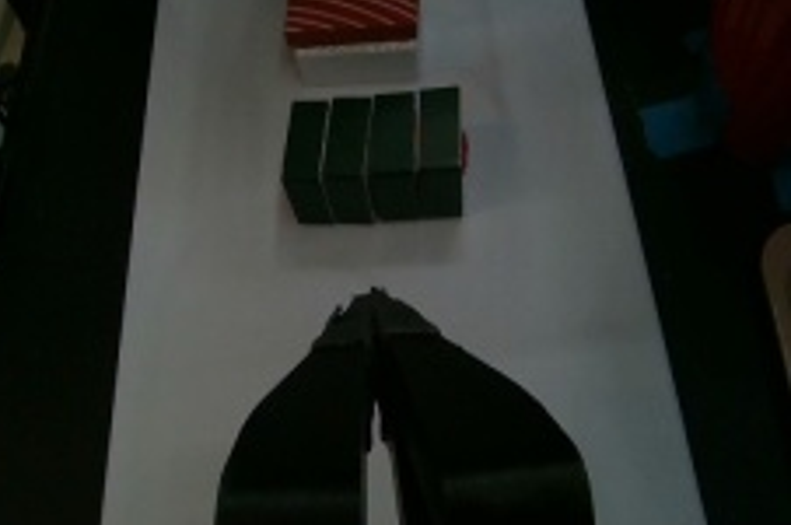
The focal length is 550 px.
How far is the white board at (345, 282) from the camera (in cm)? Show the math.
Physical span ≈ 27.4 cm
Opposite edges: (125, 335), (632, 215)
Apparent span = √((632 − 125)² + (335 − 215)²) = 521 px
Depth = focal length × physical span ÷ apparent span = 550 × 27.4 ÷ 521 = 28.9 cm
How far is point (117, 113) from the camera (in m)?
0.374
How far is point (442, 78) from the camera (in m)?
0.328
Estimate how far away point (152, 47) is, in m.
0.391
